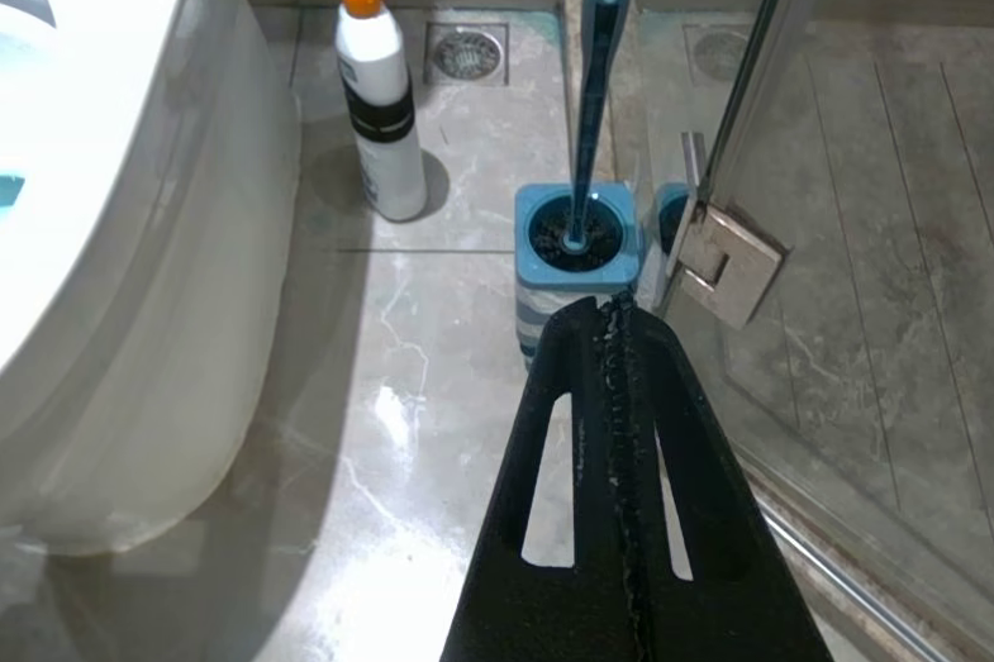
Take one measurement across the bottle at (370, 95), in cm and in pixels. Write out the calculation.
True span ≈ 5.5 cm
Endpoints: (347, 100), (410, 89)
Span in the image = √((410 − 347)² + (100 − 89)²) = 64 px
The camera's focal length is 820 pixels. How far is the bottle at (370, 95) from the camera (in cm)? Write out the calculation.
Distance = focal length × true span / span in the image = 820 × 5.5 / 64 = 70.5 cm
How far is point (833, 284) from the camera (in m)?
0.449
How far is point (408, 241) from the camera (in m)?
0.832
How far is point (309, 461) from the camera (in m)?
0.729
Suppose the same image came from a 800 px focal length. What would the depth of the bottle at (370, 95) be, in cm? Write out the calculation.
Distance = focal length × true span / span in the image = 800 × 5.5 / 64 = 68.8 cm
